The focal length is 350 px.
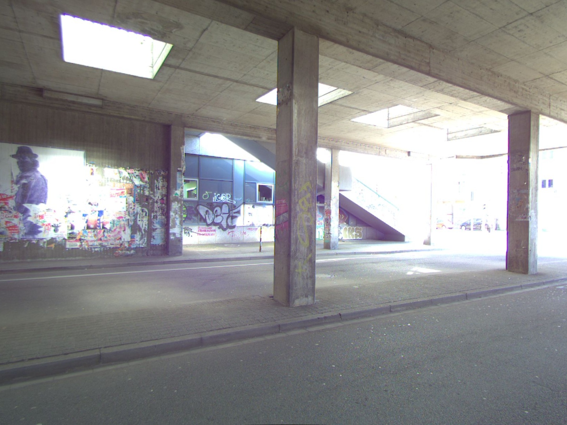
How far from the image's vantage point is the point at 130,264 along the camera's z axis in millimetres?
10642

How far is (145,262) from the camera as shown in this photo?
1088 cm

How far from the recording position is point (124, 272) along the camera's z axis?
882cm

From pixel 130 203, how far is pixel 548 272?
12356mm

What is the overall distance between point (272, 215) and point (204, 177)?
11825mm

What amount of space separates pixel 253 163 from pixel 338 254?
277 inches

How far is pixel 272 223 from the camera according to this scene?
5.51 metres

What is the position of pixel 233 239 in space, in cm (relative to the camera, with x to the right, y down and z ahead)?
(-249, 130, 1741)

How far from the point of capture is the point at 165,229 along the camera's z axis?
12345mm

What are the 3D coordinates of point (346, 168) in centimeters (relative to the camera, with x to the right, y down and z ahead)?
(308, -208, 1714)

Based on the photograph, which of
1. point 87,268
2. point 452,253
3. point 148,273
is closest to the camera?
point 148,273

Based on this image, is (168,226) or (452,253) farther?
(452,253)

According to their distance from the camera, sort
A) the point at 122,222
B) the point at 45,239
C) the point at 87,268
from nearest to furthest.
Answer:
1. the point at 87,268
2. the point at 45,239
3. the point at 122,222

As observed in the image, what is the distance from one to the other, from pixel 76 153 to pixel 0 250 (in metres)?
3.37

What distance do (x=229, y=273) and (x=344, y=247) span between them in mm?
8250

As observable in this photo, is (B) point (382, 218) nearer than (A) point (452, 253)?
No

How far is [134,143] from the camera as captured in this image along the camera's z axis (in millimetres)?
11919

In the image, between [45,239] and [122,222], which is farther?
[122,222]

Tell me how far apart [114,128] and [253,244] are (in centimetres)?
750

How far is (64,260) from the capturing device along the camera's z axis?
411 inches

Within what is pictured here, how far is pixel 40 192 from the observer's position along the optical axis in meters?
10.6

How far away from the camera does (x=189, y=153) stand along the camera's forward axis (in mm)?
16326

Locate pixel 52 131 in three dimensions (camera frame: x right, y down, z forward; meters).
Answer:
(-7.01, -2.35, 10.75)
